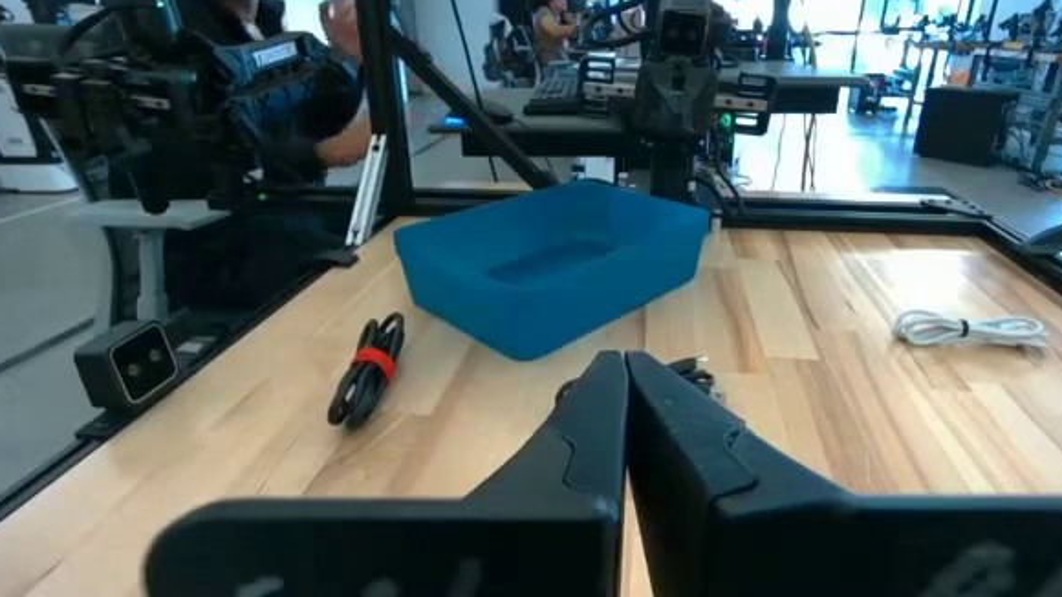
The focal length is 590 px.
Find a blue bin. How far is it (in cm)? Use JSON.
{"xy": [517, 255], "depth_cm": 64.2}
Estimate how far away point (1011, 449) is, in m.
0.358
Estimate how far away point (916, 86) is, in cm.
420.7
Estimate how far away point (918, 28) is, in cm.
402.5
